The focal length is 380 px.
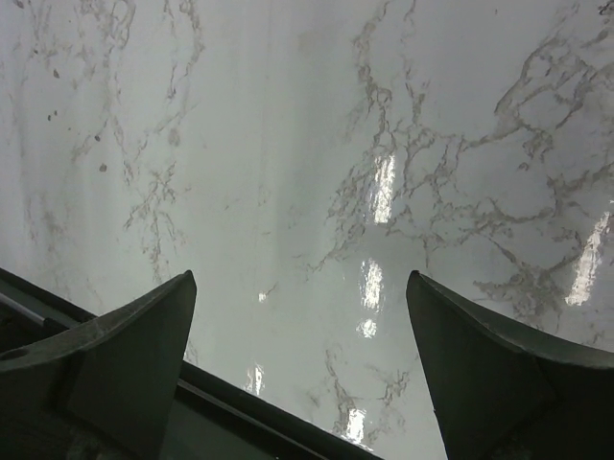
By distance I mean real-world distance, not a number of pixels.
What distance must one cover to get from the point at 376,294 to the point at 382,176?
62 mm

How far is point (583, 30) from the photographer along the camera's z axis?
141 mm

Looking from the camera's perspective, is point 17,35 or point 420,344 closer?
point 420,344

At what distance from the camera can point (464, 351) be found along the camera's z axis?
98mm

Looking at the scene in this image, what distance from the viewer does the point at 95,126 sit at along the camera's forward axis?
1.024ft

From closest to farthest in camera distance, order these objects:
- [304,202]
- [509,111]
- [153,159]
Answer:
1. [509,111]
2. [304,202]
3. [153,159]

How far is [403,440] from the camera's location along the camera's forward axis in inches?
7.91

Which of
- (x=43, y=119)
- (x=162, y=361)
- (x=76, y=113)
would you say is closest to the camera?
(x=162, y=361)

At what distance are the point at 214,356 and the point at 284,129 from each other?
168 mm

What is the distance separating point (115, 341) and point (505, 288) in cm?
15.5

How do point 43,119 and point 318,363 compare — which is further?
point 43,119

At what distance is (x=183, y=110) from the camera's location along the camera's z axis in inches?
10.08

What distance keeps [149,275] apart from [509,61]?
0.905ft

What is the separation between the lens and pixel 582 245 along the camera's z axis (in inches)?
5.87

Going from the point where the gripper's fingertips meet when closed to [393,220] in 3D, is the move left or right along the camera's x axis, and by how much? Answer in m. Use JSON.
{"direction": "right", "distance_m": 0.046}

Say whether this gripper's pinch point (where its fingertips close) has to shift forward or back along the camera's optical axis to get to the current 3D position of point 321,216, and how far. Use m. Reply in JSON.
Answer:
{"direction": "forward", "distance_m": 0.061}

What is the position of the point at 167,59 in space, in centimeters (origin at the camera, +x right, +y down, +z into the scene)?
(-9.6, -11.9, 25.8)

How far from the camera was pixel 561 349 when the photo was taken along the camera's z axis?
0.249 feet

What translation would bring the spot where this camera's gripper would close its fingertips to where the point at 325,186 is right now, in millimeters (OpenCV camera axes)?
(13, -45, 57)

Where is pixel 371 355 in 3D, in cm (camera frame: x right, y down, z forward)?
(3.6, 6.8, 20.5)

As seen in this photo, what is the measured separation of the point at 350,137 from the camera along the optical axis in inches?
7.70

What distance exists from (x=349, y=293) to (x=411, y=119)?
96mm

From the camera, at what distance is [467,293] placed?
17.5 cm

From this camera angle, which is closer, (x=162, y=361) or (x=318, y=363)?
(x=162, y=361)

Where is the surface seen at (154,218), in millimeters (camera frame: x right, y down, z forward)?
(-115, -9, 286)

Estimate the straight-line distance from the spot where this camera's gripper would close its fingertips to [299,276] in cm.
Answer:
7.4

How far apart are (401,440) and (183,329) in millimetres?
141
